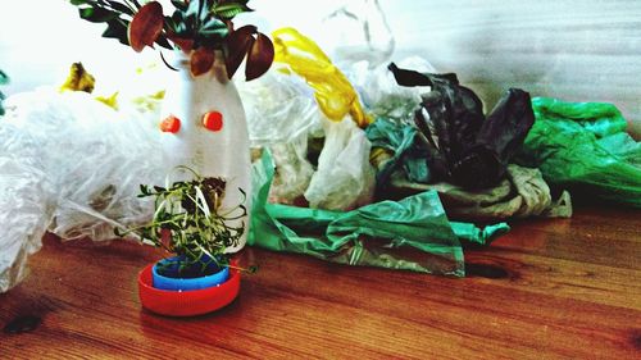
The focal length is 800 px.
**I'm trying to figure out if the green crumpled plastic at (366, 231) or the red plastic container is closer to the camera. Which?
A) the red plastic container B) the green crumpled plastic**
A

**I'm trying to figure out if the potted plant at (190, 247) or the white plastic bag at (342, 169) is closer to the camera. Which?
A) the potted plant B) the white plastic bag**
A

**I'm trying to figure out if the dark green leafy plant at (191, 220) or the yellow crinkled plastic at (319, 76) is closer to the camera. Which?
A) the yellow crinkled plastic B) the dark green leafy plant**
B

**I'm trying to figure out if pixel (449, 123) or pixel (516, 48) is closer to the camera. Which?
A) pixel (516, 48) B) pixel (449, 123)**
B

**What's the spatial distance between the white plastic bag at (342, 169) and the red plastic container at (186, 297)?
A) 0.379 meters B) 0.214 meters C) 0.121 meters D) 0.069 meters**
B

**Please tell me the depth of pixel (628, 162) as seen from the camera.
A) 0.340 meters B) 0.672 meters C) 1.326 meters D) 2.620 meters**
B

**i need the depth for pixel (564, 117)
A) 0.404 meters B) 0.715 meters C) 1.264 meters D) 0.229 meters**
B

